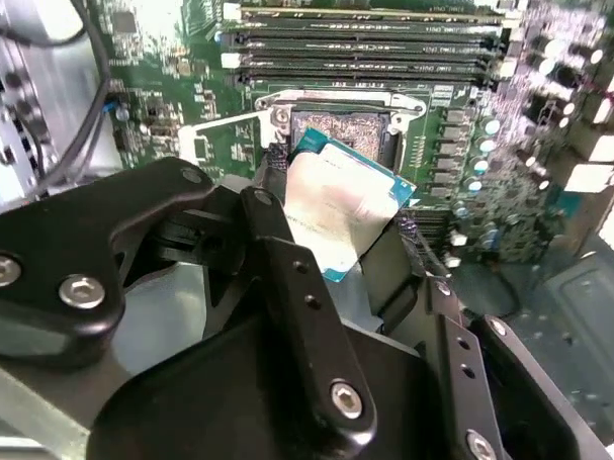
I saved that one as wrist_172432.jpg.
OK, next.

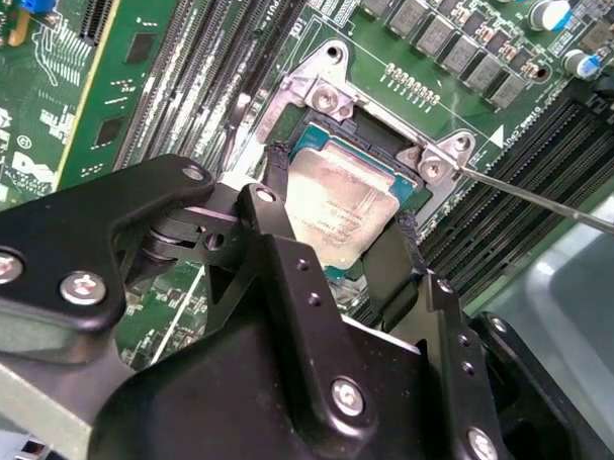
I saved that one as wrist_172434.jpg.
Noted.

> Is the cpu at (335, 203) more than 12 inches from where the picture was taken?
Nope.
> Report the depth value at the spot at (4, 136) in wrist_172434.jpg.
5.9 inches.
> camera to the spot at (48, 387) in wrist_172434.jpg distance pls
Around 2.2 inches.
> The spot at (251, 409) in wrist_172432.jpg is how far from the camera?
Depth: 2.4 inches.
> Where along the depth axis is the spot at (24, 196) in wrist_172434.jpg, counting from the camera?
It's 6.4 inches away.
